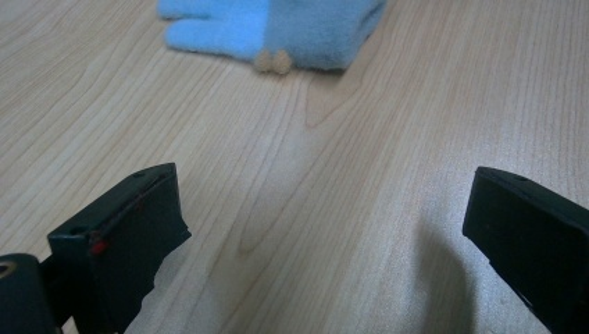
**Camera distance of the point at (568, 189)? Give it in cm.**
10.8

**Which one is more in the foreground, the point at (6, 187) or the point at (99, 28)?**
point at (6, 187)

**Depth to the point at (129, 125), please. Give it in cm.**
14.1

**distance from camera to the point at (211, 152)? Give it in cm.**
13.0

